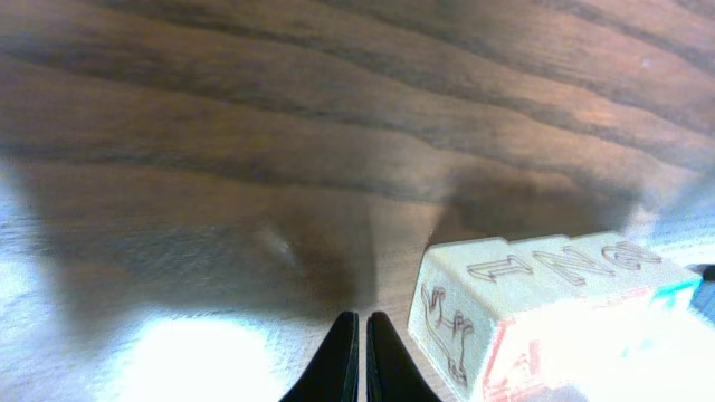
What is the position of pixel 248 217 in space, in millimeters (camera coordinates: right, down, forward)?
(-23, 3, 76)

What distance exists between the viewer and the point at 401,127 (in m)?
0.08

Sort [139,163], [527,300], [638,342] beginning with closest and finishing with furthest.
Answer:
[139,163] < [527,300] < [638,342]

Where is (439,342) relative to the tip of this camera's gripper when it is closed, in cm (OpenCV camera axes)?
(2.2, 0.4, 0.1)

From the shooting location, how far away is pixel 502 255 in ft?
0.34

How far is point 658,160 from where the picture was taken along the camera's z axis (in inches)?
5.24

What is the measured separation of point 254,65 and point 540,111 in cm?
7.5

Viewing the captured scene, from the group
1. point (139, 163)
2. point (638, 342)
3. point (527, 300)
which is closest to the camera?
point (139, 163)

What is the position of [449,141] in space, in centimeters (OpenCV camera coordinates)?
(2.2, -1.5, 8.9)

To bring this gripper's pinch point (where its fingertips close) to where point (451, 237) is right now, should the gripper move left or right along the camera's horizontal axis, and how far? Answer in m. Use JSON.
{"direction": "right", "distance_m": 0.027}

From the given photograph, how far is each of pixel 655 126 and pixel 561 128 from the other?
0.05 meters

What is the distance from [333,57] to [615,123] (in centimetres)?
9.6

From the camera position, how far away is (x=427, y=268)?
0.331 ft

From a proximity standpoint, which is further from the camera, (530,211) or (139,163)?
(530,211)

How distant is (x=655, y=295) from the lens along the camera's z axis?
0.10 m

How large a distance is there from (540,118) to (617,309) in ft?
0.18

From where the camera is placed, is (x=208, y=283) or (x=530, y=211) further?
(x=530, y=211)

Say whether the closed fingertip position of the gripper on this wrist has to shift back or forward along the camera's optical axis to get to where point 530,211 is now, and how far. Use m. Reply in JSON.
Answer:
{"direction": "forward", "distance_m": 0.019}

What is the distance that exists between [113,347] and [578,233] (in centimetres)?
14.4

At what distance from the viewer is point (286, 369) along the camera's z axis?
9.9cm

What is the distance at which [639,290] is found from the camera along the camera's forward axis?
9.8 cm

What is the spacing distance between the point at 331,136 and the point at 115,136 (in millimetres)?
38

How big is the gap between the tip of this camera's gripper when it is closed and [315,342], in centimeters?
1.3

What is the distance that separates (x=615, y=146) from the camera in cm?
11.9

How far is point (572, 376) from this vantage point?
0.10 meters

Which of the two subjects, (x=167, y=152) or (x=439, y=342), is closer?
(x=167, y=152)

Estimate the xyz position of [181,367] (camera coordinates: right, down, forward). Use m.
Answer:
(-0.042, 0.039, 0.085)
